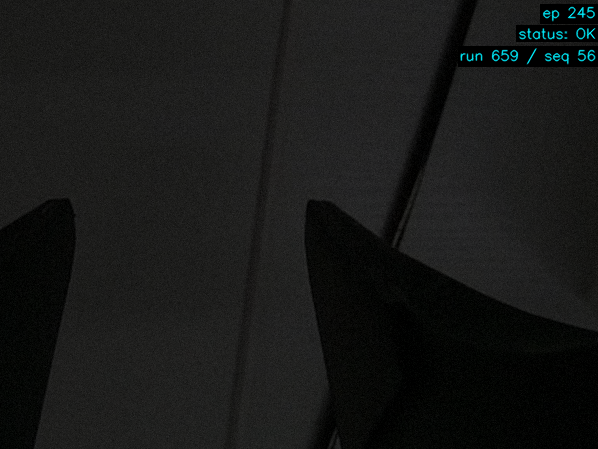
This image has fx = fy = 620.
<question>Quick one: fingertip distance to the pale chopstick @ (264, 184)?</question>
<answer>Something like 6.8 cm.</answer>
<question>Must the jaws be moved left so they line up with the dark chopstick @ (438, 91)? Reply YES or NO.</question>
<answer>NO</answer>
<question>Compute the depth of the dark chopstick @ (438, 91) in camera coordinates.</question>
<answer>It's about 20.0 cm away.</answer>
